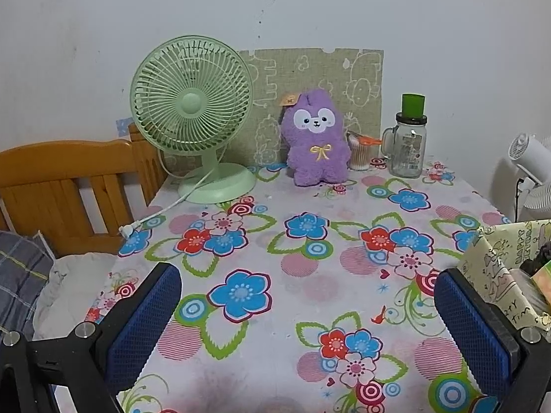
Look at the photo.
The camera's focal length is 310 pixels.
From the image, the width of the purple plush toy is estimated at 5.1 inches.
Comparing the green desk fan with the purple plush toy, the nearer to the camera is the green desk fan.
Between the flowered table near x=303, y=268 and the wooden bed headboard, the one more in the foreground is the flowered table.
